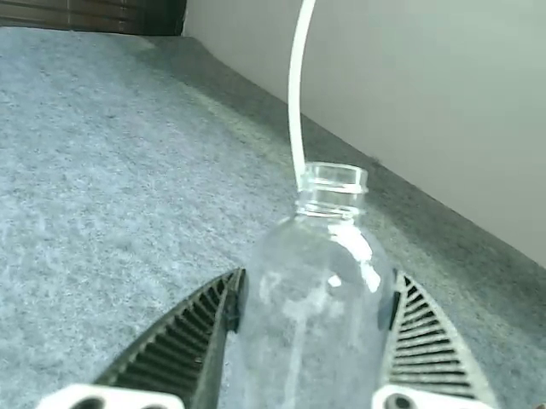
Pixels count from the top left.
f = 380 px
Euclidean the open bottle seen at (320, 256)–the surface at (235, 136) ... 378 millimeters.
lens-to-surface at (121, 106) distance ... 438 millimeters.
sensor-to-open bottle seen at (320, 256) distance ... 102 millimeters.
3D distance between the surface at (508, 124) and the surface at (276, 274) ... 401 millimeters.
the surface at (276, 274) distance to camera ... 104 millimeters.
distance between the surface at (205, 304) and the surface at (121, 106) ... 396 millimeters.
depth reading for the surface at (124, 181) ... 335 millimeters.
